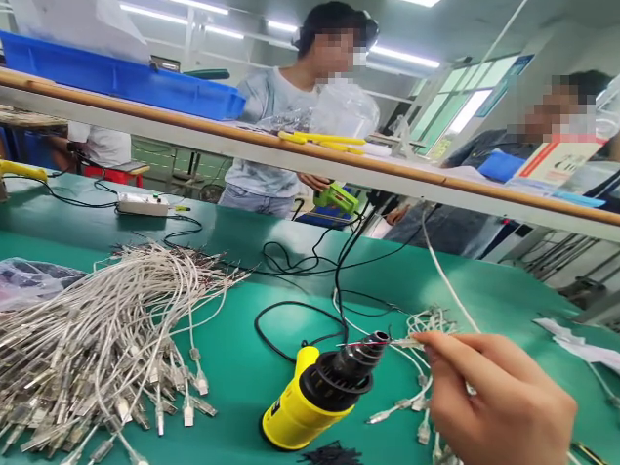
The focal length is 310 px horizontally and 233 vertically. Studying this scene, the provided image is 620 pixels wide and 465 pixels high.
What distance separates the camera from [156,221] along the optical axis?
962 millimetres

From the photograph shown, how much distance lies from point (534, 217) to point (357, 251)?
2.851 ft

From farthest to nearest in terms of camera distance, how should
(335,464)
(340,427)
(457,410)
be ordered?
(340,427), (335,464), (457,410)

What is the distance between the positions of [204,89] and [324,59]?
2.503 ft

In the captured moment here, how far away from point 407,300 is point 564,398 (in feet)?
4.474

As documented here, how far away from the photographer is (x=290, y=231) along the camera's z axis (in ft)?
4.888

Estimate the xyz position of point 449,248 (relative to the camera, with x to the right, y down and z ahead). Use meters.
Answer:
(0.640, 0.122, 1.630)

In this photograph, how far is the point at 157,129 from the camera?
1.408 ft

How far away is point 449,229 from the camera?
1.605 metres

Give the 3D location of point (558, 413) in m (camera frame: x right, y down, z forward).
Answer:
(0.145, 0.144, 0.197)

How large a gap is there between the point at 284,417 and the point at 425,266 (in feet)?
4.379

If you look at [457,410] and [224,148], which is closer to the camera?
[457,410]

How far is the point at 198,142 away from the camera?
43.8 cm

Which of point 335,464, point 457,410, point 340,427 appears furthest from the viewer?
point 340,427

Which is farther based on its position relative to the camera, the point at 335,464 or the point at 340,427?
the point at 340,427

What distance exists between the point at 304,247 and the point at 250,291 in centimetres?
68.9

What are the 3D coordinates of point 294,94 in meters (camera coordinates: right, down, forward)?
(-0.068, -0.595, 1.131)

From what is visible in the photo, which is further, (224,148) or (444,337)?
(224,148)

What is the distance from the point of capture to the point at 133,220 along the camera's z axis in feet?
3.050

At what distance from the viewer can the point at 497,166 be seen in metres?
0.757

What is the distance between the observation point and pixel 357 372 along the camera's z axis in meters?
0.303

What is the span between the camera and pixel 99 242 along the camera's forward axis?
0.782 meters

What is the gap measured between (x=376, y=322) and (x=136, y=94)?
31.36 inches
